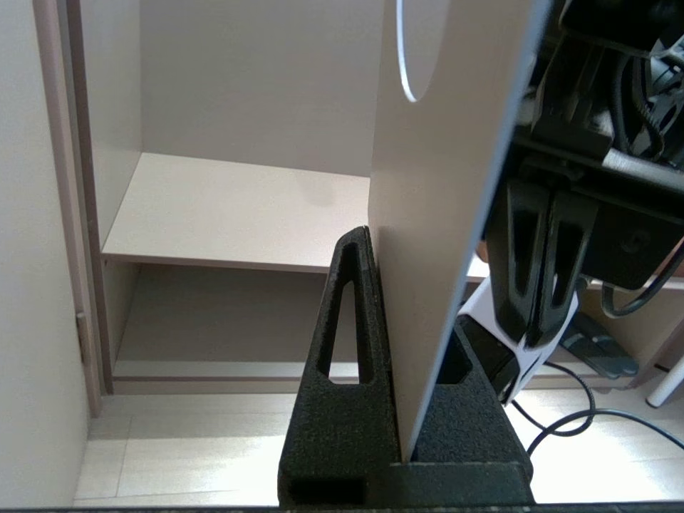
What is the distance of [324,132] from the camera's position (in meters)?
1.23

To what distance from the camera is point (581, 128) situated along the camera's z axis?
18.9 centimetres

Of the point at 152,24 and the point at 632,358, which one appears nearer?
the point at 152,24

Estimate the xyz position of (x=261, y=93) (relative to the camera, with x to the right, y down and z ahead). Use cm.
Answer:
(-19.8, -39.8, 113.4)

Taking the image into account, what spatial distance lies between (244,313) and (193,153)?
0.45 meters

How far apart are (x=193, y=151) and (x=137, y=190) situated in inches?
8.80

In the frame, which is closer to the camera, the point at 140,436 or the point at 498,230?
the point at 498,230

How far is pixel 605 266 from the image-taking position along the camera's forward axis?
0.20m

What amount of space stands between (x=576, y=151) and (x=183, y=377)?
3.384 feet

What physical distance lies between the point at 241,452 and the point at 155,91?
847 mm

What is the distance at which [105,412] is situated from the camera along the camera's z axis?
38.42 inches

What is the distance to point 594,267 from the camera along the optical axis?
203 mm

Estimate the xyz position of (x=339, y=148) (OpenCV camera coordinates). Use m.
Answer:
(-0.007, -0.294, 1.268)

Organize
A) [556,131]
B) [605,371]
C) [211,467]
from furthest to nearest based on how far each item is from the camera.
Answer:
[605,371] → [211,467] → [556,131]

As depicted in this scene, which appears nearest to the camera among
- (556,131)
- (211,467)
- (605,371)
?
(556,131)

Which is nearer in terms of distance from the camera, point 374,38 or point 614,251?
point 614,251

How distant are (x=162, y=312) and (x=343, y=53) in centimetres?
78.6

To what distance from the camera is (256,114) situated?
1.16 metres

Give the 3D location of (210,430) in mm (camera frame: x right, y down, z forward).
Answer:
(-294, 389, 1022)

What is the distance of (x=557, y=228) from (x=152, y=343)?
3.544ft

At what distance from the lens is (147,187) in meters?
1.02

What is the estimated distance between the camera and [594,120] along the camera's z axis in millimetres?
199

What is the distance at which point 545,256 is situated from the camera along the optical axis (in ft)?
0.62
